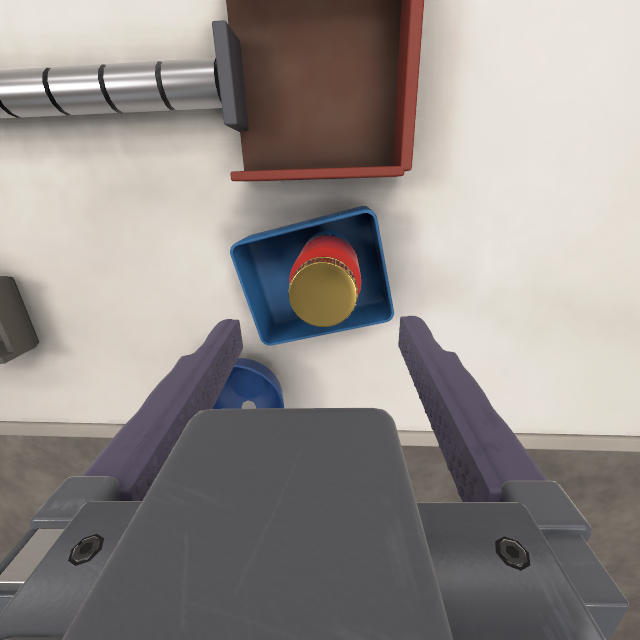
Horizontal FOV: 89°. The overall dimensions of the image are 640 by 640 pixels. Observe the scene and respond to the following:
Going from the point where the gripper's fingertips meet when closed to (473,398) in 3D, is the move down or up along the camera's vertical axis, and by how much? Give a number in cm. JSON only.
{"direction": "down", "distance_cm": 1.8}

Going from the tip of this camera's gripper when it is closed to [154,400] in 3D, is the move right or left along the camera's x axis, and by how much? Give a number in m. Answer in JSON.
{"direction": "left", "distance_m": 0.053}

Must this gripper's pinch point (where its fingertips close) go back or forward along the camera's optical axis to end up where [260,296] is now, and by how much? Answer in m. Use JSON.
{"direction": "forward", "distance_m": 0.193}

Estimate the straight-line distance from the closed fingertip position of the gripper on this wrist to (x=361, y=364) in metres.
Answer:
0.249

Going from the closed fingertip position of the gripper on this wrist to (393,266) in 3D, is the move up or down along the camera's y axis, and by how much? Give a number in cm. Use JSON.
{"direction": "up", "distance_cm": 6.5}

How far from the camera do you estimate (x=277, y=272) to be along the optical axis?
1.198ft

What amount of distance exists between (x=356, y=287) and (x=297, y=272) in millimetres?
45

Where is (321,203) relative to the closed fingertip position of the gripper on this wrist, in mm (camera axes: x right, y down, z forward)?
(2, -127, 168)

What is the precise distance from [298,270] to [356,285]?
4.5 centimetres

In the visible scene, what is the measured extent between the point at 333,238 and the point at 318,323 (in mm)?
94

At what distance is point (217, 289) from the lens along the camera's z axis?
0.381m

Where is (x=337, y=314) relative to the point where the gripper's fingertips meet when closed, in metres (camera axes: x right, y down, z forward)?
(0.013, -0.011, 0.076)

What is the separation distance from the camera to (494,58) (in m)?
0.282

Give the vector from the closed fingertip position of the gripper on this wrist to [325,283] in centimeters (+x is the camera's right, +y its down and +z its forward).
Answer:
(0.4, -3.3, 6.7)

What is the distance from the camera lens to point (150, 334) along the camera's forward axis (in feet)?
1.346

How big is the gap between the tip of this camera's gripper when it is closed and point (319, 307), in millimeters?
76

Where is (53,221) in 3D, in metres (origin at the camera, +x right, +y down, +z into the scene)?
(-0.296, -0.109, 0.362)

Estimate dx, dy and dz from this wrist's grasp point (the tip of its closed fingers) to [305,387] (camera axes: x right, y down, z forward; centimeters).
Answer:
(-1.9, 8.2, 25.7)

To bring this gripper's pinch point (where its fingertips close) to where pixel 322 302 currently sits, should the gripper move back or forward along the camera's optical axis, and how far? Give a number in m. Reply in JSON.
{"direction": "forward", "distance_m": 0.073}

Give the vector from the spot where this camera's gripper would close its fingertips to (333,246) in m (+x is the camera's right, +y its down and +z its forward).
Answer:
(0.011, -0.066, 0.095)
